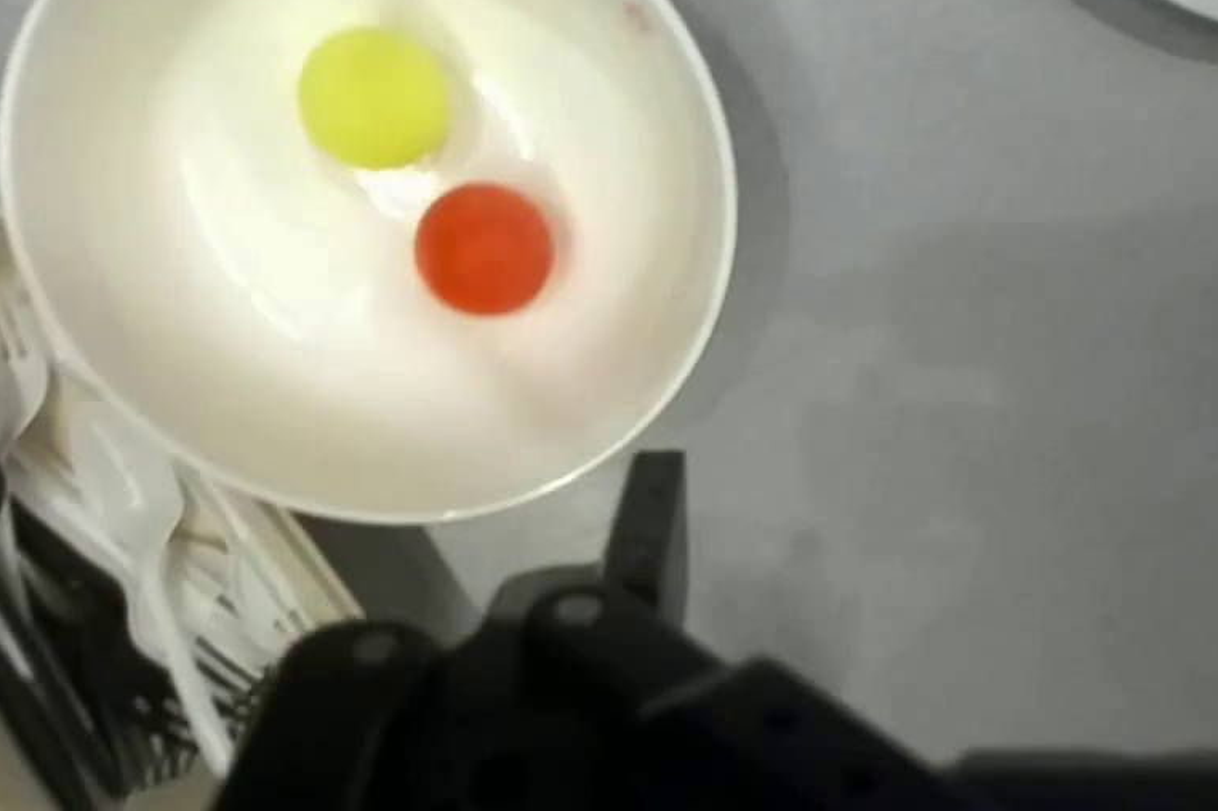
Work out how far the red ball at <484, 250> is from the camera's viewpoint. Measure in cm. 34.1 cm
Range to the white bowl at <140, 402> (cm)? 31.2 cm
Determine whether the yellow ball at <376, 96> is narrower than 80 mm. yes
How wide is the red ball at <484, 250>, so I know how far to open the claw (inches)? 1.6 in
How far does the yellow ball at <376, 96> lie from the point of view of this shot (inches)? 12.7 in
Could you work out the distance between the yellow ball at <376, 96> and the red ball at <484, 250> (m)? 0.051 m
